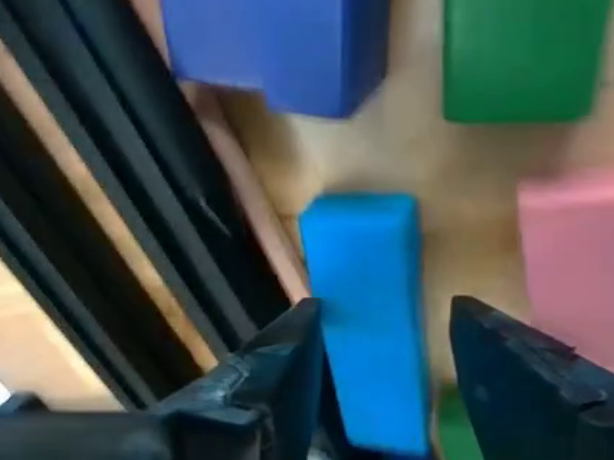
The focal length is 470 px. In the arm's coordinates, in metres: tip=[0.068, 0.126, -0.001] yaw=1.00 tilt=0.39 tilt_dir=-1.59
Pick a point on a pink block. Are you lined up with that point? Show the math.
Pink block: at (600, 213)
Going straight down, the gripper lands at: (392, 319)
Gap right in the picture ≈ 0.036 m
Gap up in the picture ≈ 0.035 m
Picture right, in the arm's axes = (cos(yaw), sin(yaw)) = (cos(1.00), sin(1.00)) = (0.540, 0.841)
Picture up, in the arm's axes = (-sin(yaw), cos(yaw)) = (-0.841, 0.540)
Move = gap right × picture right + gap up × picture up = 0.036 × (0.540, 0.841) + 0.035 × (-0.841, 0.540) = (-0.010, 0.049) m
Target = tip + move = (0.068, 0.126) + (-0.010, 0.049) = (0.058, 0.175) m
Length of the move = √((-0.010)² + 0.049²) = 0.050 m
Lined up (within 0.02 m)? 0.050 ≥ 0.02, so no
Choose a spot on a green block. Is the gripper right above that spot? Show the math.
Green block: at (524, 45)
Going straight down, the gripper lands at: (392, 319)
Gap right in the picture ≈ 0.019 m
Gap up in the picture ≈ 0.061 m
Picture right, in the arm's axes = (cos(yaw), sin(yaw)) = (cos(1.00), sin(1.00)) = (0.540, 0.841)
Picture up, in the arm's axes = (-sin(yaw), cos(yaw)) = (-0.841, 0.540)
Move = gap right × picture right + gap up × picture up = 0.019 × (0.540, 0.841) + 0.061 × (-0.841, 0.540) = (-0.041, 0.049) m
Target = tip + move = (0.068, 0.126) + (-0.041, 0.049) = (0.027, 0.175) m
Length of the move = √((-0.041)² + 0.049²) = 0.064 m
Lined up (within 0.02 m)? 0.064 ≥ 0.02, so no
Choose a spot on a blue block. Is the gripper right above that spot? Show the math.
Blue block: at (361, 227)
Going straight down, the gripper lands at: (392, 319)
Gap right in the picture ≈ -0.007 m
Gap up in the picture ≈ 0.025 m
Picture right, in the arm's axes = (cos(yaw), sin(yaw)) = (cos(1.00), sin(1.00)) = (0.540, 0.841)
Picture up, in the arm's axes = (-sin(yaw), cos(yaw)) = (-0.841, 0.540)
Move = gap right × picture right + gap up × picture up = -0.007 × (0.540, 0.841) + 0.025 × (-0.841, 0.540) = (-0.025, 0.008) m
Target = tip + move = (0.068, 0.126) + (-0.025, 0.008) = (0.043, 0.134) m
Length of the move = √((-0.025)² + 0.008²) = 0.026 m
Lined up (within 0.02 m)? 0.026 ≥ 0.02, so no
